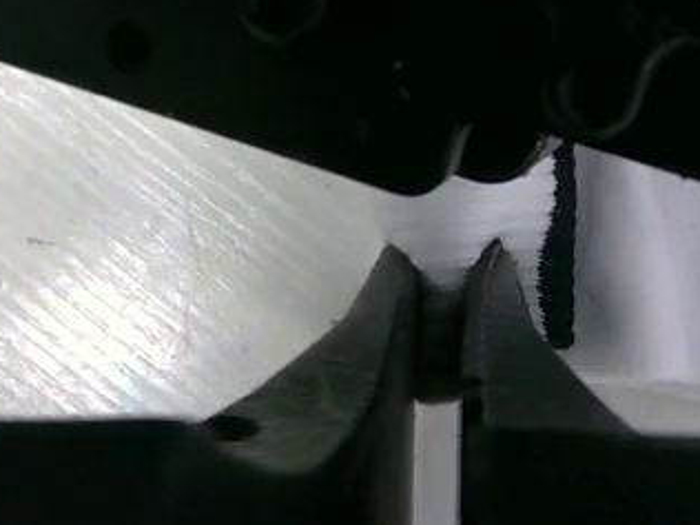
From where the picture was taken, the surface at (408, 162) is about 6.2 cm away.
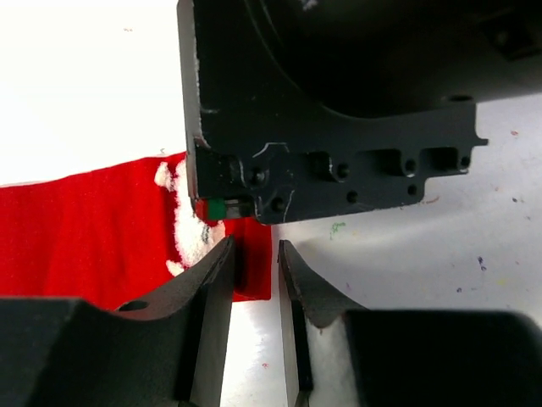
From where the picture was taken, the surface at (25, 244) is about 18.3 cm away.
